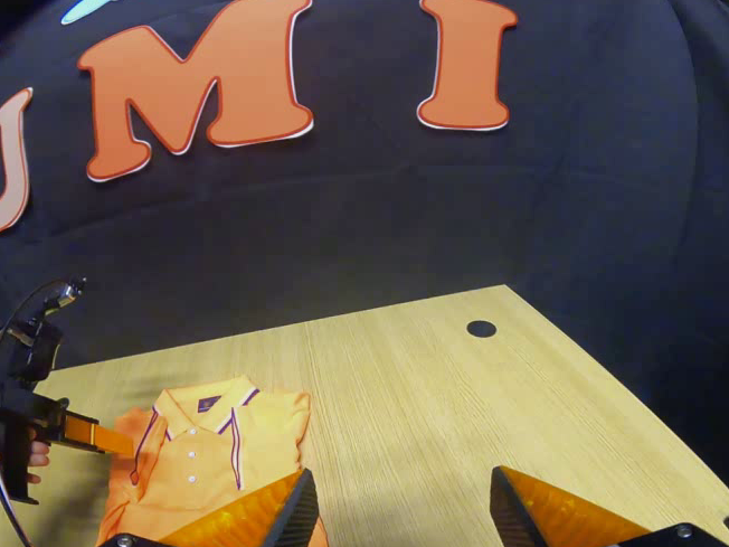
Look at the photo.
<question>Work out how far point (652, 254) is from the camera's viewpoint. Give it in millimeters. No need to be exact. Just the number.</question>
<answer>580</answer>
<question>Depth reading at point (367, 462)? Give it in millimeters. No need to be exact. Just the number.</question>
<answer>358</answer>
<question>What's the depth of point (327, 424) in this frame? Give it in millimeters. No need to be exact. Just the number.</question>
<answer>424</answer>
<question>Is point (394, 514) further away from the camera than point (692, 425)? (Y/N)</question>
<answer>N</answer>
